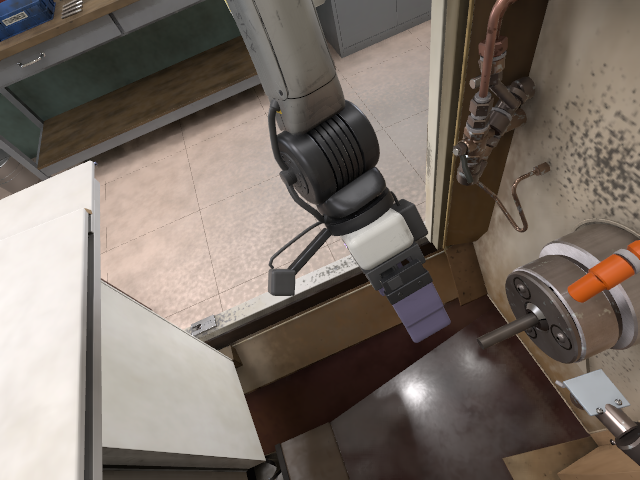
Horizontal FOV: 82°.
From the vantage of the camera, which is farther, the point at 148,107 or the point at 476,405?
the point at 148,107

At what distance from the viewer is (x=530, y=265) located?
16.38 inches

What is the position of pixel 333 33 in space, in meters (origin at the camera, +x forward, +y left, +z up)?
(2.600, -0.095, 1.458)

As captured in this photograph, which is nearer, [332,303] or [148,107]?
[332,303]

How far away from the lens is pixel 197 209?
7.209ft

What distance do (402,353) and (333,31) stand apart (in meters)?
2.394

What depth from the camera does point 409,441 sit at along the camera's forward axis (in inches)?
34.84

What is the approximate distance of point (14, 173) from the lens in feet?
8.336

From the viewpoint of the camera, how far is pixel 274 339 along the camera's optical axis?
915 mm

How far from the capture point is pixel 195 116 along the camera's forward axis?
2.707 meters

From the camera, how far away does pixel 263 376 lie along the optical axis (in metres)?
0.918

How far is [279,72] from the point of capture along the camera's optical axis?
263 mm

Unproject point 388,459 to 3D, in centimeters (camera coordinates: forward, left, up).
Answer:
(88.3, -16.4, -52.7)

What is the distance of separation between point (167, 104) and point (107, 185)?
690 mm

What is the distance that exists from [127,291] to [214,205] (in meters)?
0.665

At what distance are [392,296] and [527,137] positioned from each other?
31.2cm

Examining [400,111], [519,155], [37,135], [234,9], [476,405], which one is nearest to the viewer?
[234,9]

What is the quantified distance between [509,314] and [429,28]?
8.371 ft

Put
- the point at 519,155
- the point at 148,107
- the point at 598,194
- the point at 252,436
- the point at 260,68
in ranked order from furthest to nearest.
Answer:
1. the point at 148,107
2. the point at 252,436
3. the point at 519,155
4. the point at 598,194
5. the point at 260,68

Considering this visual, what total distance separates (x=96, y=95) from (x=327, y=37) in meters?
1.769

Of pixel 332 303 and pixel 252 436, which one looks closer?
pixel 252 436

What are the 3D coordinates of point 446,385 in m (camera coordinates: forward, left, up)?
(0.912, -0.313, -0.360)

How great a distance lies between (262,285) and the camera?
182.0cm
